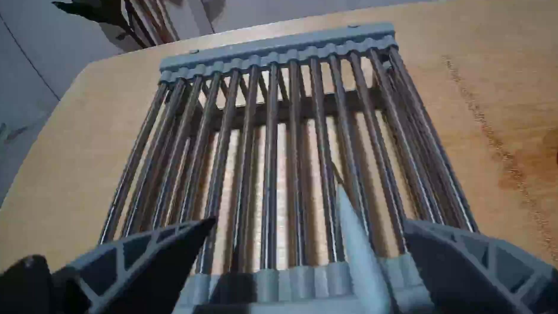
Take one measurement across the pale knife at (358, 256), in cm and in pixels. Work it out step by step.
Physical size ≈ 1.1 cm
Edges: (347, 261), (373, 250)
Size in the image = √((373 - 347)² + (261 - 250)²) = 28 px
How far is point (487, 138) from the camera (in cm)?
24.2
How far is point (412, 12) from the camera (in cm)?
43.1
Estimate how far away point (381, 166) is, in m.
0.16
